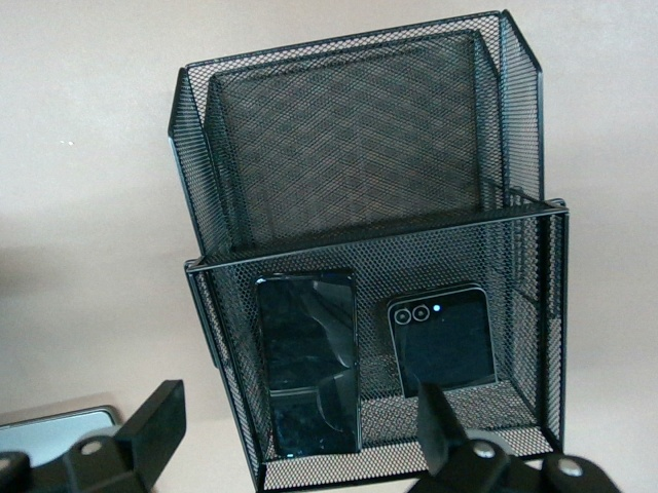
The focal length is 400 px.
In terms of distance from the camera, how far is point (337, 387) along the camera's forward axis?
0.303 metres

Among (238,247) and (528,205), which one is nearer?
(528,205)

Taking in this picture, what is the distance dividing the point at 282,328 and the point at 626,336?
0.406 metres

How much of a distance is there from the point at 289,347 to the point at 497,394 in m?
0.215

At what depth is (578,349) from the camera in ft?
1.486

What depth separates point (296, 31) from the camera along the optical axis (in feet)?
1.159

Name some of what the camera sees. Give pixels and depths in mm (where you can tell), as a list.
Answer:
- black mesh basket (374, 238)
- small black flip phone (443, 339): 289 mm
- long black slab phone (307, 359): 296 mm

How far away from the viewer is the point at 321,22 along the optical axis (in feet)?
1.152

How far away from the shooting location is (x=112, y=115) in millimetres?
374

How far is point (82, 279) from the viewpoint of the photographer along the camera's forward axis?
16.68 inches

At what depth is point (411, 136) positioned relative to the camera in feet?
1.248

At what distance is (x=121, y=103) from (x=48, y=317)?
25.2cm

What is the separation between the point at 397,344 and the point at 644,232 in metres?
0.314

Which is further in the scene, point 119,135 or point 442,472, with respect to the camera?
point 119,135

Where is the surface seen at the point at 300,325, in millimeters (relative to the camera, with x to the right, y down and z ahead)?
(-22, 56, 288)

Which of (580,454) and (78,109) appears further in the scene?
(580,454)

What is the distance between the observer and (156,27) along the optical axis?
35.2 centimetres

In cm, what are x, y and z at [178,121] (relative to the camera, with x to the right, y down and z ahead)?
(-10.4, -8.6, 27.0)
